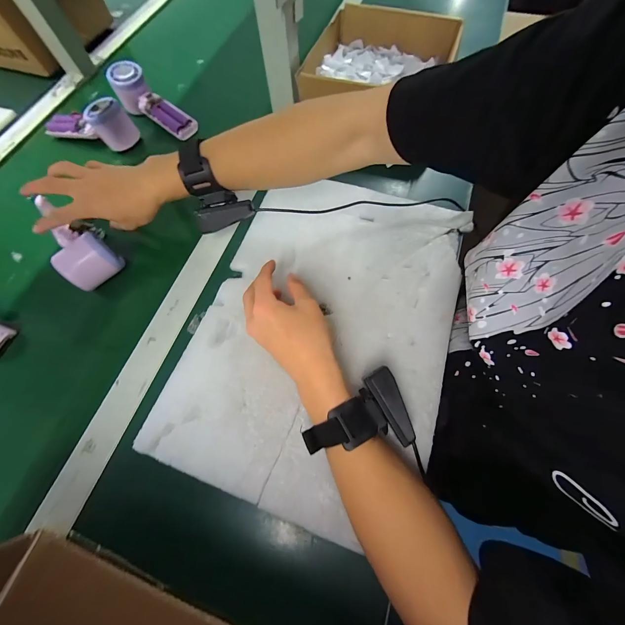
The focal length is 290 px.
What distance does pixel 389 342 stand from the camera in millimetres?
325

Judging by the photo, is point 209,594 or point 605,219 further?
point 209,594

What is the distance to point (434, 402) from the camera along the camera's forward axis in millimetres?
299

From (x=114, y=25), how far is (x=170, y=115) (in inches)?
15.07

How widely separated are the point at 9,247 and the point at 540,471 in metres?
0.67

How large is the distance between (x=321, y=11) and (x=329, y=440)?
1.27 metres

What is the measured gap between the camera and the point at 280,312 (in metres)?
0.27

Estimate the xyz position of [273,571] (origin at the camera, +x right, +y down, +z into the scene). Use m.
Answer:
(-0.038, 0.257, 0.284)

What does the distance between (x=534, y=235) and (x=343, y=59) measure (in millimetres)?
483

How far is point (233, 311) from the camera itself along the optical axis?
348mm

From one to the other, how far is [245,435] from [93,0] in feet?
2.94

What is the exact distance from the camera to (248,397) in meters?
0.31

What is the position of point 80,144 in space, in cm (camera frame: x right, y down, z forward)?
(-39.6, -28.6, 48.8)

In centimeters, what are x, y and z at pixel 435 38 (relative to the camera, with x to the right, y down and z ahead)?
(20.8, -46.3, 48.2)

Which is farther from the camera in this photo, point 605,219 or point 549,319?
point 549,319

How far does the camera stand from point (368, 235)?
0.38 metres

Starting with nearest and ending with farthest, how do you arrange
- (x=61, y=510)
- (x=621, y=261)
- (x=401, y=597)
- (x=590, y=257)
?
1. (x=621, y=261)
2. (x=590, y=257)
3. (x=401, y=597)
4. (x=61, y=510)

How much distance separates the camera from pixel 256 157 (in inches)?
11.73

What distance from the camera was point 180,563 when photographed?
266 millimetres

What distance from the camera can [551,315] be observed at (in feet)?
0.69

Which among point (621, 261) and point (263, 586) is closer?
point (621, 261)

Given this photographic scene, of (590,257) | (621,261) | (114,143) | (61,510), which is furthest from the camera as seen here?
(114,143)

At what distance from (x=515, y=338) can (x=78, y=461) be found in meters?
0.44
